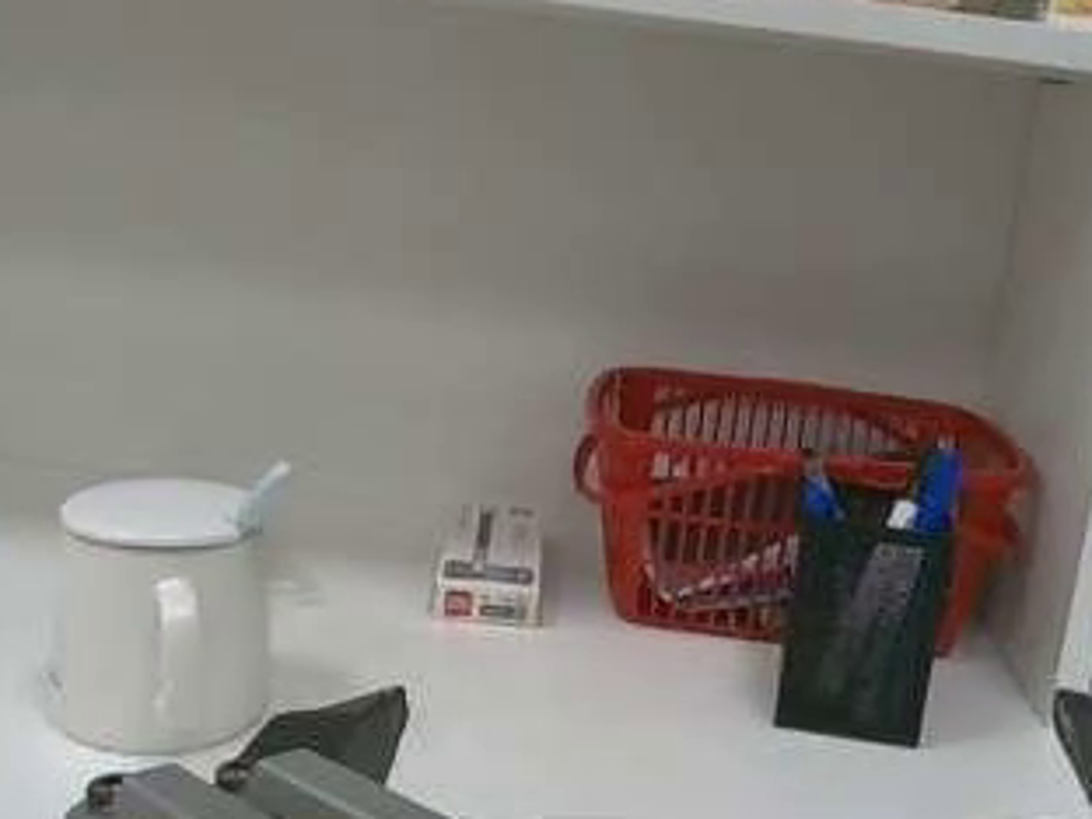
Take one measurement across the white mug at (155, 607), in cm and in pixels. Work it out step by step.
Real size ≈ 8.5 cm
Opposite edges: (61, 601), (271, 615)
Size in pixels = √((271 - 61)² + (615 - 601)²) = 210 px
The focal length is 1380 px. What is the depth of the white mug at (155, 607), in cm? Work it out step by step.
Depth = focal length × real size / size in pixels = 1380 × 8.5 / 210 = 55.9 cm
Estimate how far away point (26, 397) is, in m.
0.909
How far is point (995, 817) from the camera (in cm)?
61.1
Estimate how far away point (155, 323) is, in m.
0.898
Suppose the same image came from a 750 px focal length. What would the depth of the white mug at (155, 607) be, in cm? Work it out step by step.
Depth = focal length × real size / size in pixels = 750 × 8.5 / 210 = 30.4 cm
